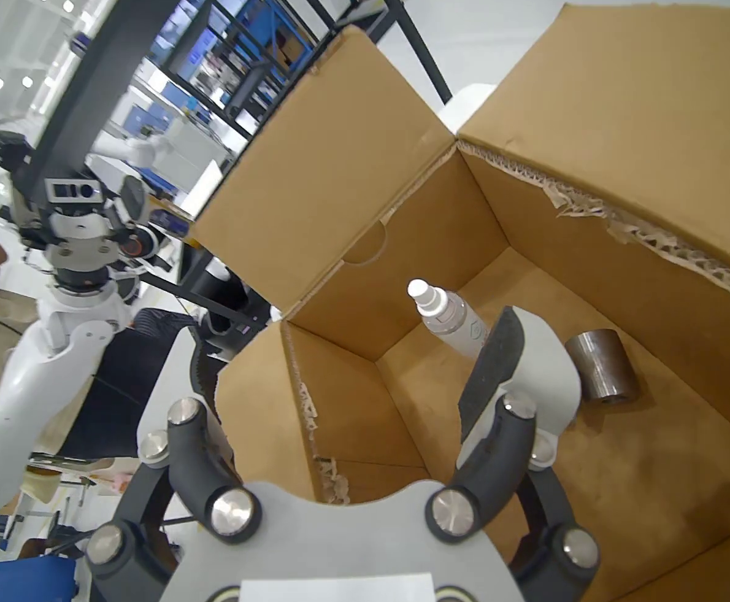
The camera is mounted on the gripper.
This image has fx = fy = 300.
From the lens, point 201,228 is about 27.4cm away.
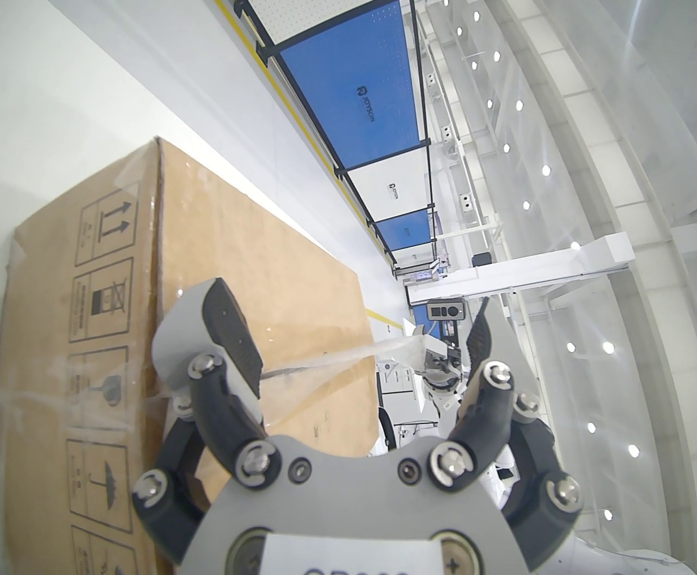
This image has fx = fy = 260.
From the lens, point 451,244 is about 629.3cm away.
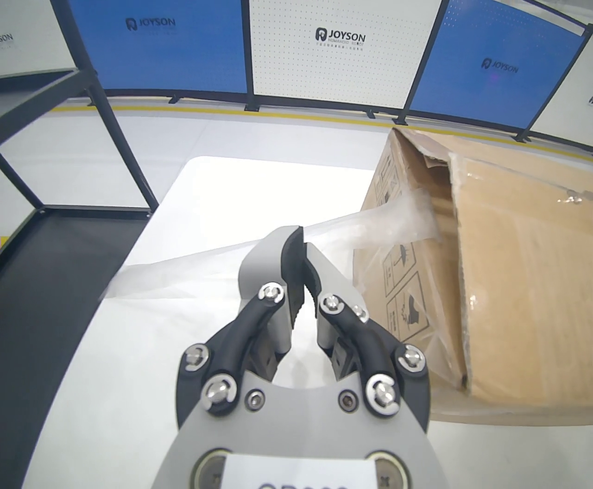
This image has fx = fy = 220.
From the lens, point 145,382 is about 20.6cm away.
